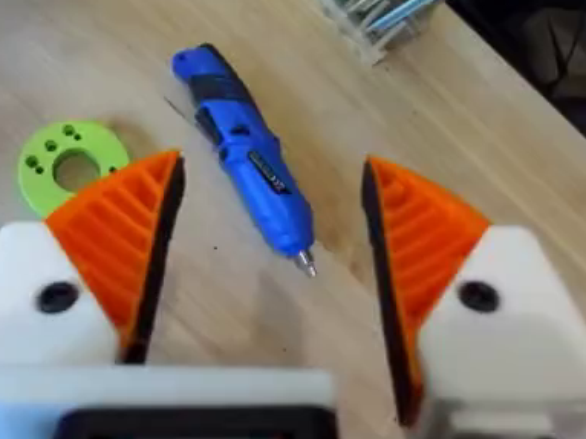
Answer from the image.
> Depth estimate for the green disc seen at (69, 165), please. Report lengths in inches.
Roughly 18.5 in from the viewpoint.
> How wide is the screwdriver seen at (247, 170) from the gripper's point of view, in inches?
About 2.0 in, judging by the image.
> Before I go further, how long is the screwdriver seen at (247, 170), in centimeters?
close to 21.9 cm
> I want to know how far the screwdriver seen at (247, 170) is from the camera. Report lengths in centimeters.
That's 46.9 cm.
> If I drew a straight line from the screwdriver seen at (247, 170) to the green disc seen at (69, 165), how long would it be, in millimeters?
It comes to 149 mm.
